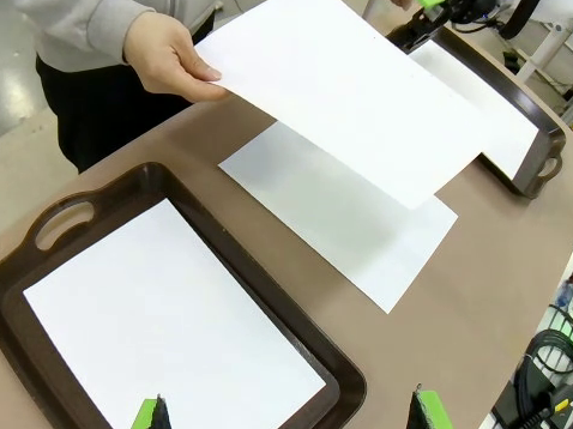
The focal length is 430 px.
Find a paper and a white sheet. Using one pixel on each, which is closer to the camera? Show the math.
Paper: at (144, 314), depth ~ 46.4 cm
White sheet: at (379, 242), depth ~ 56.9 cm
Compare the depths: 46.4 < 56.9
Answer: paper
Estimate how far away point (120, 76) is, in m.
0.654
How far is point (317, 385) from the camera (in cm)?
47.4
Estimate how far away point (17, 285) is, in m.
0.444
